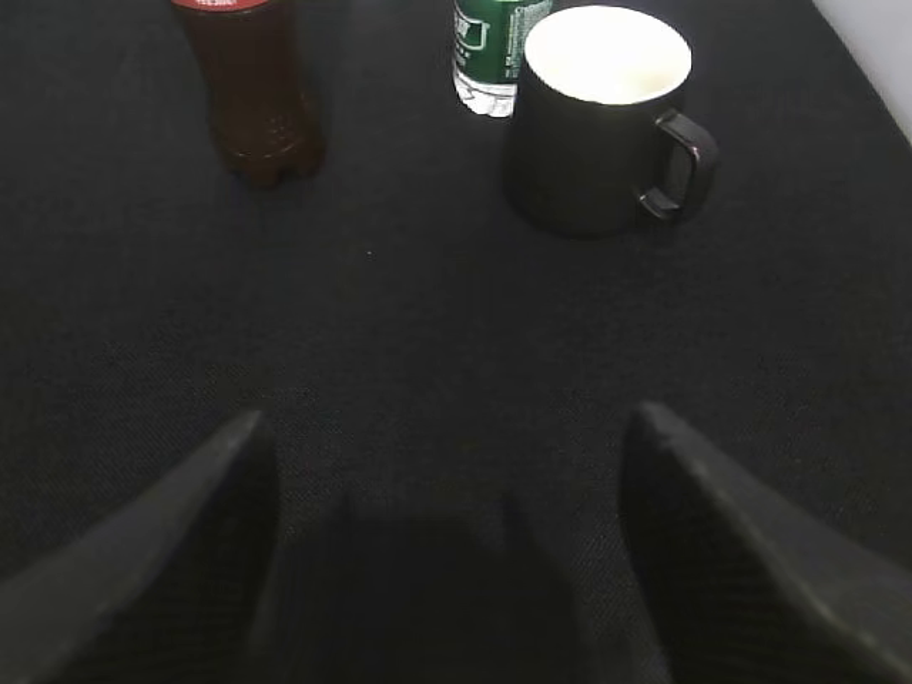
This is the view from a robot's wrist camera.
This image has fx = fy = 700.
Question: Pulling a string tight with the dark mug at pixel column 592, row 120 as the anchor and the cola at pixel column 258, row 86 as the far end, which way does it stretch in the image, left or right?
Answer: Left.

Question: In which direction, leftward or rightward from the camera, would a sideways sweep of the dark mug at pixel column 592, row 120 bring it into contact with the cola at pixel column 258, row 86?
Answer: Leftward.

